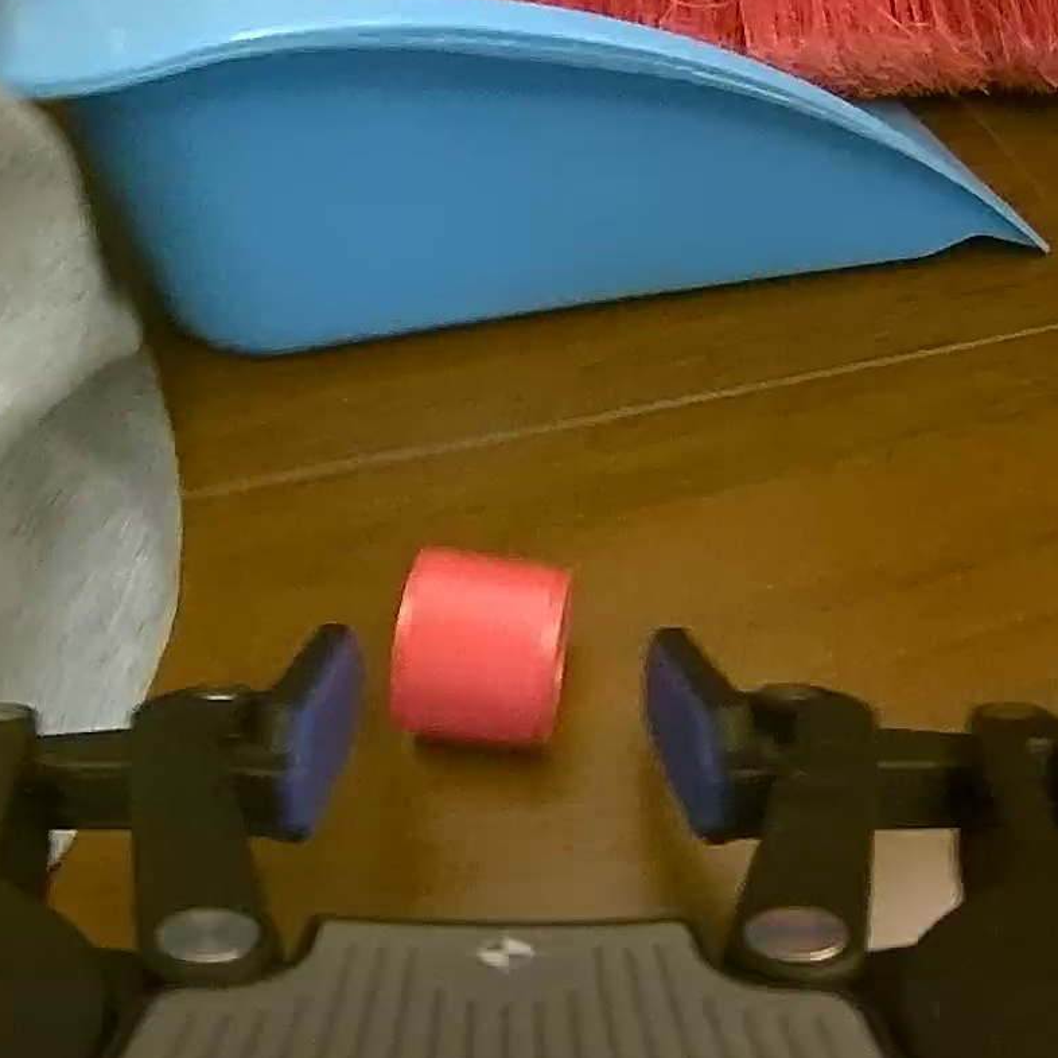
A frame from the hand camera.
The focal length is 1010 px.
Q: Scanning the image from right to left, is the dustpan @ (316, 164) passed before the pink cap @ (481, 626)?
A: no
Q: Once the image is turned upside down by a half-turn rotation, is the dustpan @ (316, 164) on the right or left of the pink cap @ (481, 626)?
A: right
